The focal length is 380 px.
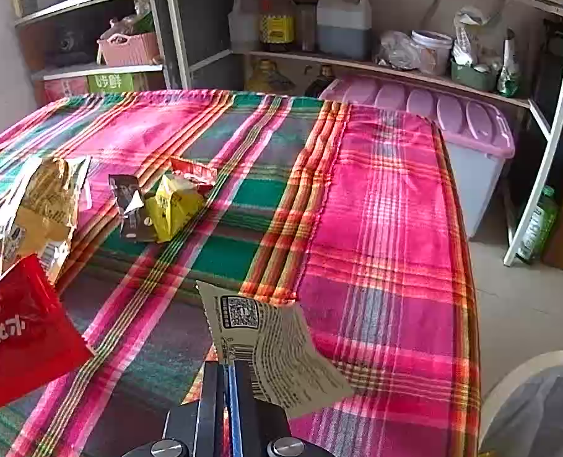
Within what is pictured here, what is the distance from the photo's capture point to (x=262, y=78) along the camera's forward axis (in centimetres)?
128.4

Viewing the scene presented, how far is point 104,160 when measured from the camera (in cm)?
35.7

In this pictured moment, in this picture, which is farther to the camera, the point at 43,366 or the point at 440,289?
the point at 440,289

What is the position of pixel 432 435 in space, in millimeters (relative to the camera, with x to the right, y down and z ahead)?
(74, 92, 149)

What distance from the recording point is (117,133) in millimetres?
408

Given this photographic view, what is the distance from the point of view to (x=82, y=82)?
1.193 metres

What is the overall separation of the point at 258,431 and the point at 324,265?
15.8cm

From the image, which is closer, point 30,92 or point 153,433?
point 153,433

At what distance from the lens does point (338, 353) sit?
187 mm

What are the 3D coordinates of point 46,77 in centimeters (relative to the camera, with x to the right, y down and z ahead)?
(-85.1, -61.0, 116.9)

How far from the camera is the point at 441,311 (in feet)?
0.676

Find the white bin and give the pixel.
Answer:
(551, 363)

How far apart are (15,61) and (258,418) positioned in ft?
5.176

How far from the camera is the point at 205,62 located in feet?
3.602

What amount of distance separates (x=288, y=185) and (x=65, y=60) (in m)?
1.341

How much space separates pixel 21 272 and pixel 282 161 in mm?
230

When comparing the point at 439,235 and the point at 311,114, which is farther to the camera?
the point at 311,114

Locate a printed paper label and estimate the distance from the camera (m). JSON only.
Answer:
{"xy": [275, 351], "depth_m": 0.143}

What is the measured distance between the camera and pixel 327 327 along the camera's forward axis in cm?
19.8
